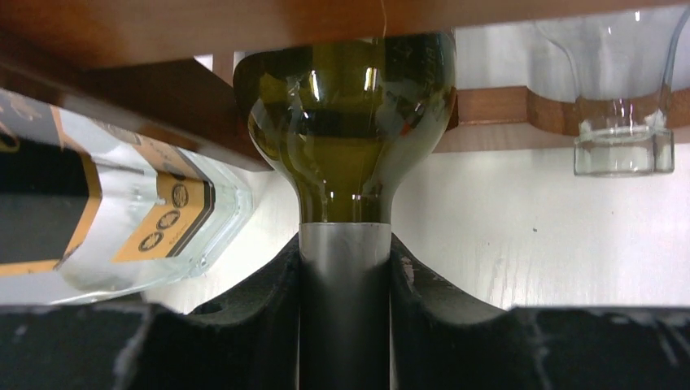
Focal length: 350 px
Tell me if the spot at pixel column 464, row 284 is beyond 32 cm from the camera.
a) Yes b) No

b

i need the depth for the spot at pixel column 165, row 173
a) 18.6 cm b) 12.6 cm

b

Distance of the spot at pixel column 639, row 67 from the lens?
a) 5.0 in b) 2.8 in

a

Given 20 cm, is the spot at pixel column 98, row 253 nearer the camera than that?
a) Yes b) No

a

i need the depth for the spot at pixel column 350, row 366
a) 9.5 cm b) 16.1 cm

a

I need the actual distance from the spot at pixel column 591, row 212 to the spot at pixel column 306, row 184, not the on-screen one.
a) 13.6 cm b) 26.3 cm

a

